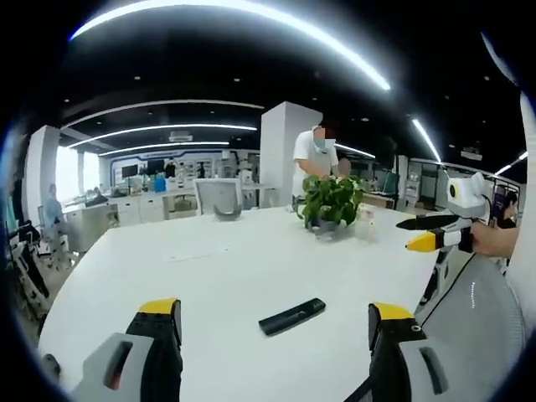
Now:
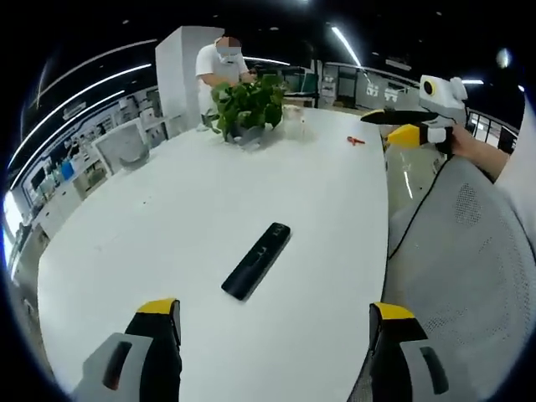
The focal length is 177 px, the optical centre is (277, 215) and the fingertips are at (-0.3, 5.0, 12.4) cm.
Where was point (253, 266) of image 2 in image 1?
[287, 318]
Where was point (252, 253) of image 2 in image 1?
[291, 311]
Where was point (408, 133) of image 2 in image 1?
[426, 240]
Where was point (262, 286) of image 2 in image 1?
[288, 333]
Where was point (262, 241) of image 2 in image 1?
[302, 306]
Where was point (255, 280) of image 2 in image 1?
[284, 327]
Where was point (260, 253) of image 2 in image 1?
[296, 312]
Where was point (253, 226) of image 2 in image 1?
[301, 295]
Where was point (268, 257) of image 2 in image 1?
[301, 317]
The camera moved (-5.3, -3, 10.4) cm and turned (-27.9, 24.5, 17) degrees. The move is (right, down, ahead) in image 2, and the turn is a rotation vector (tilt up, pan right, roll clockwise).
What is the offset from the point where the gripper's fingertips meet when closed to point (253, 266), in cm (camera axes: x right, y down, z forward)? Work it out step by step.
Match in image 1: (287, 318)
Lens distortion: too large to triangulate
Estimated depth ≈ 25.5 cm
Right of the camera ≈ -3.5 cm
Down from the camera ≈ 7.7 cm
Offset = (right, down, depth) - fingertips = (-3.5, 7.7, 25.5) - (-0.3, 5.0, 12.4) = (-3.2, 2.7, 13.1) cm
Between the fingers? no
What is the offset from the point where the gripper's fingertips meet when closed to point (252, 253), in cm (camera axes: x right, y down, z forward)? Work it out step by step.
Match in image 1: (291, 311)
Lens distortion: too large to triangulate
Estimated depth ≈ 27.3 cm
Right of the camera ≈ -3.9 cm
Down from the camera ≈ 6.1 cm
Offset = (right, down, depth) - fingertips = (-3.9, 6.1, 27.3) - (-0.3, 5.0, 12.4) = (-3.6, 1.1, 14.9) cm
Between the fingers? no
